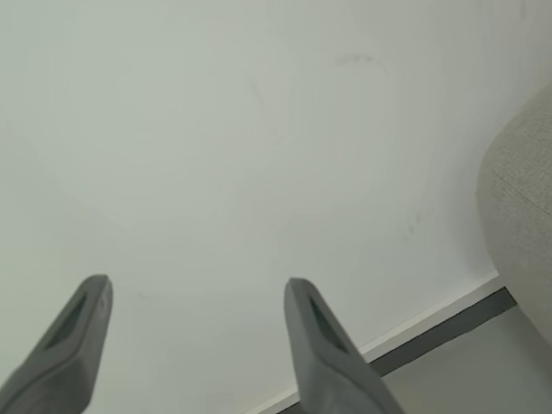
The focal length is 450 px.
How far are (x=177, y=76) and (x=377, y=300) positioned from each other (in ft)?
1.392

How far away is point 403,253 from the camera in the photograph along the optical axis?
64.3 centimetres

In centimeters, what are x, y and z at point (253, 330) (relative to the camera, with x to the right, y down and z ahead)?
(-3.7, 19.6, 68.2)

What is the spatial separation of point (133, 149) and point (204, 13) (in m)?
0.179

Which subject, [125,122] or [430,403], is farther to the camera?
[430,403]

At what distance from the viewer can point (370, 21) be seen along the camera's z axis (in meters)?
0.521

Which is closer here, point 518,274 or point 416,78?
point 518,274

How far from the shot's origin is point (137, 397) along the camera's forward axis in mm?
728

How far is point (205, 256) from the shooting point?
62.2 centimetres

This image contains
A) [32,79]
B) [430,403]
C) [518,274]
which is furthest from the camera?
[430,403]

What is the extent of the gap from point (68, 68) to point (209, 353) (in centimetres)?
46.9

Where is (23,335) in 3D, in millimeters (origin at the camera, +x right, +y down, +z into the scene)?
(-425, 214, 658)

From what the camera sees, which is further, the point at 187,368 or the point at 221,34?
the point at 187,368

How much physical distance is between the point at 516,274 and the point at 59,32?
1.731 ft

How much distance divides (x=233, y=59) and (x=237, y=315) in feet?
1.201

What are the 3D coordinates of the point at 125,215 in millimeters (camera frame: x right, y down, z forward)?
(-210, 10, 587)

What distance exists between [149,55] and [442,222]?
43.2 centimetres

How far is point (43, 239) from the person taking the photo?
592mm

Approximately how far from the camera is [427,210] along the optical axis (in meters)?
0.619

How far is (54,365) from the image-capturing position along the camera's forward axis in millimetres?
71

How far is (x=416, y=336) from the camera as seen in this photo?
695 millimetres

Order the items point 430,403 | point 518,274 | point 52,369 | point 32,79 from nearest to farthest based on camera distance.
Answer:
1. point 52,369
2. point 518,274
3. point 32,79
4. point 430,403

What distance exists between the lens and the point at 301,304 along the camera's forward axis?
0.097 metres
